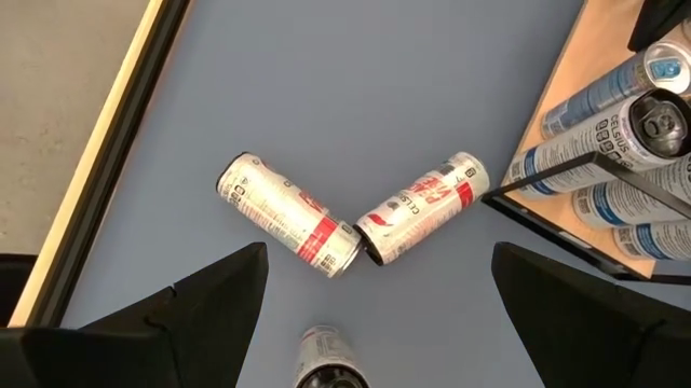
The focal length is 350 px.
With the photo rotated by one half turn, is the white can at pixel (x=327, y=365) to the left or right of the silver can at pixel (x=659, y=68)?
=> Right
If the silver can at pixel (x=659, y=68) were moved to the other side of the white can at pixel (x=327, y=365), which way would it travel in the picture, right or left?
=> Left
Which of the white can at pixel (x=327, y=365) or the silver can at pixel (x=659, y=68) leaves more empty space between itself and the top of the image?
=> The white can
